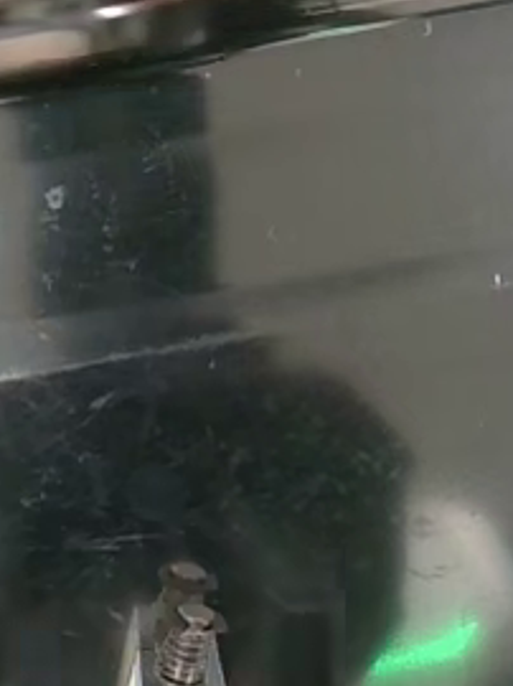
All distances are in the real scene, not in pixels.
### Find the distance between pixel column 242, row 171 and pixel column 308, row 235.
10 millimetres

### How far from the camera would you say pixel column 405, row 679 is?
121 millimetres

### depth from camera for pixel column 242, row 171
105 millimetres

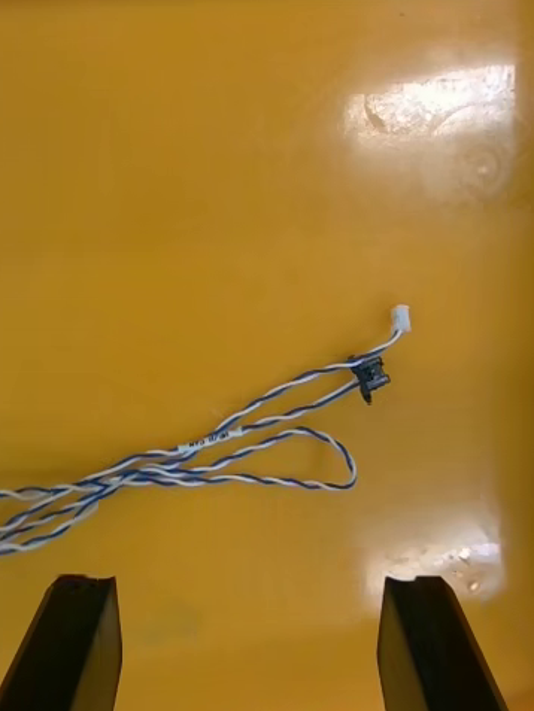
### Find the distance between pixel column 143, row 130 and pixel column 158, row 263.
38 millimetres

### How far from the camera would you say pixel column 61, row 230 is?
164 millimetres

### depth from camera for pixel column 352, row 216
179 millimetres

